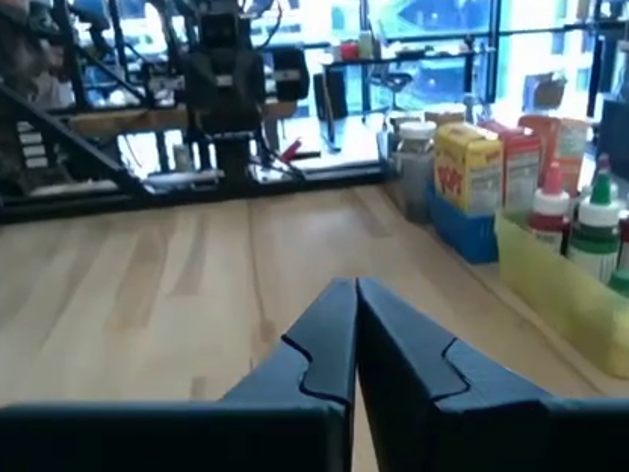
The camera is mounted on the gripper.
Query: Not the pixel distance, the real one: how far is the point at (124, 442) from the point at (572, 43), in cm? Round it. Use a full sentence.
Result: distance from the point at (124, 442) to the point at (572, 43) is roughly 469 cm
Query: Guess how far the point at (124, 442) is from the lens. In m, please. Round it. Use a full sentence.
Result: The point at (124, 442) appears at a camera distance of 0.04 m.
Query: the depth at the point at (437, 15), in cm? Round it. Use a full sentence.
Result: The point at (437, 15) has a depth from the camera of 405 cm.
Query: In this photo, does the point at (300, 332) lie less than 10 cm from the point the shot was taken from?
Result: yes
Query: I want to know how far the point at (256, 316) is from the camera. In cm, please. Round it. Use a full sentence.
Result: The estimated depth of the point at (256, 316) from the camera is 45 cm.
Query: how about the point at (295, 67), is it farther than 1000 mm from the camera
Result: no
